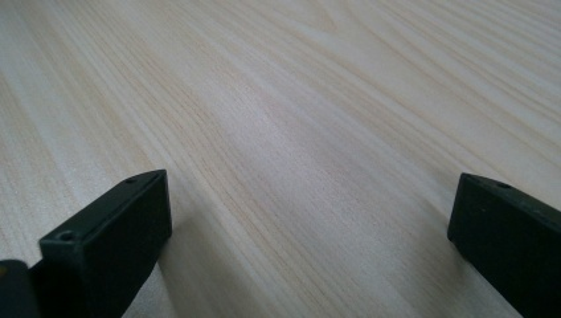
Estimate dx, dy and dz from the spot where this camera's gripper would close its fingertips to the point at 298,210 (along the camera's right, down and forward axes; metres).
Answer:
(-0.002, 0.011, -0.012)

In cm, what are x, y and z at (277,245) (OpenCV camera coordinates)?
(-0.1, 2.9, 9.4)

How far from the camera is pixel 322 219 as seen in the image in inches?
3.88

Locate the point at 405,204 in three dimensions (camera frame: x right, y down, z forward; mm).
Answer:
(44, 16, 101)

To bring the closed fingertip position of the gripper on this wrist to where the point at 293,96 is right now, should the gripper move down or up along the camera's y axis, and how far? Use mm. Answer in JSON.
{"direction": "up", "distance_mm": 33}

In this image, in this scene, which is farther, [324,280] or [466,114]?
[466,114]

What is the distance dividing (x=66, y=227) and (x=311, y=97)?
0.315 ft

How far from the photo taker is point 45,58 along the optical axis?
0.442 ft

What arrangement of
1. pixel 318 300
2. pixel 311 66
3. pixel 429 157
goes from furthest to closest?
pixel 311 66 > pixel 429 157 > pixel 318 300

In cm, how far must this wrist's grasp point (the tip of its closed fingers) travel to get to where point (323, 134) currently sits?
1.8

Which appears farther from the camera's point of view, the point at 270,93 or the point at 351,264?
the point at 270,93

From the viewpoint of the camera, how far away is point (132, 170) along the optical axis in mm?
107

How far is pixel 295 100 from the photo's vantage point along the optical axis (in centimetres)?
12.2

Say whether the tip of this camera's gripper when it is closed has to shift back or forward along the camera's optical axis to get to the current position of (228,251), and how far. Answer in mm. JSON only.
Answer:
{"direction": "back", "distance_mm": 19}

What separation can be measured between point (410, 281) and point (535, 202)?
0.137 feet

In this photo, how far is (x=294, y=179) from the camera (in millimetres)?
105

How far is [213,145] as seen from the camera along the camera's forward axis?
11.2 centimetres

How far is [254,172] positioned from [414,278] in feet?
0.207

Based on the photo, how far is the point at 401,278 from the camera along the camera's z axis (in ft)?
0.294

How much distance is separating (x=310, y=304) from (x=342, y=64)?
99mm

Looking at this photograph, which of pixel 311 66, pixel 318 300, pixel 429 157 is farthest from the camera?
pixel 311 66

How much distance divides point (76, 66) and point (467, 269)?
17.8 cm

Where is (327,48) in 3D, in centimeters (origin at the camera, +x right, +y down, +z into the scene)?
(2.2, -5.2, 13.6)

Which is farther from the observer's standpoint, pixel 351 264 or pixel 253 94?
pixel 253 94

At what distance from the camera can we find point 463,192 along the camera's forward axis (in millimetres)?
78

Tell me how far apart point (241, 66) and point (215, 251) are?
81mm

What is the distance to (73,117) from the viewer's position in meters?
0.119
